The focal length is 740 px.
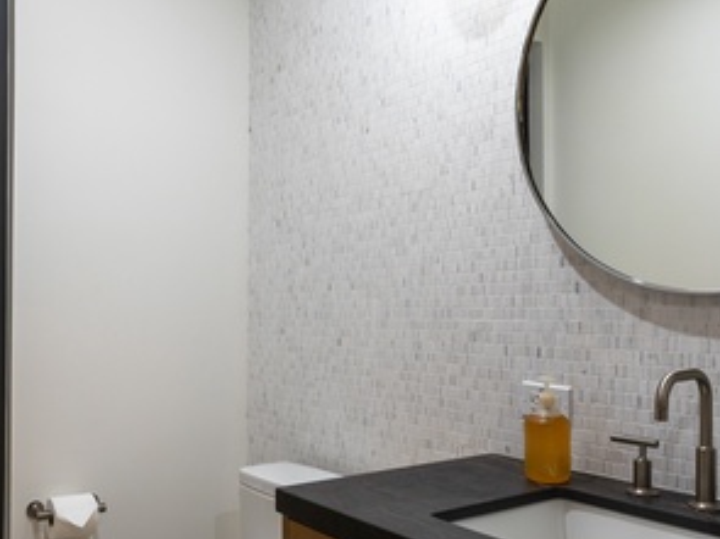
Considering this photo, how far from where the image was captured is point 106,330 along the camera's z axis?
1998 millimetres

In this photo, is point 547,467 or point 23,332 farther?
point 23,332

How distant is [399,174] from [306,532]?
885mm

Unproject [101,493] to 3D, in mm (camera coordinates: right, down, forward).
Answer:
(-719, 623, 1961)

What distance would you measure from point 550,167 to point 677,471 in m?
0.56

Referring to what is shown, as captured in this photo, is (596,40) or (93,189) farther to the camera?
(93,189)

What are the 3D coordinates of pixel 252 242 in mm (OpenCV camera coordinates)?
(-332, -78, 2252)

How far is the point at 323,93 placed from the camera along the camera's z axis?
1961 millimetres

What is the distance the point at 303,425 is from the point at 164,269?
1.98 ft

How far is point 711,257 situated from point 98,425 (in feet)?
5.09

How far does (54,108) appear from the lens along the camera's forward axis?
6.38 ft

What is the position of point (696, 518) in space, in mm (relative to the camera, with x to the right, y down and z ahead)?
(463, 346, 1039)

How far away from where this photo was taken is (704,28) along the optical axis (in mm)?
1214

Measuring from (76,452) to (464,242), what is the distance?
1.19 meters

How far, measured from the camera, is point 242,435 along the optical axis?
88.2 inches

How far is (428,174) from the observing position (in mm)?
1637

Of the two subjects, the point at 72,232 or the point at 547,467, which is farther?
the point at 72,232

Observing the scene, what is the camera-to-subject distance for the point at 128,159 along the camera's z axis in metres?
2.06

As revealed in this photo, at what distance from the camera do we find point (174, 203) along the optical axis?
7.01 ft

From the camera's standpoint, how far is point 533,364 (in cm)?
139

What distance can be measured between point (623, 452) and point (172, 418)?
1.31 meters
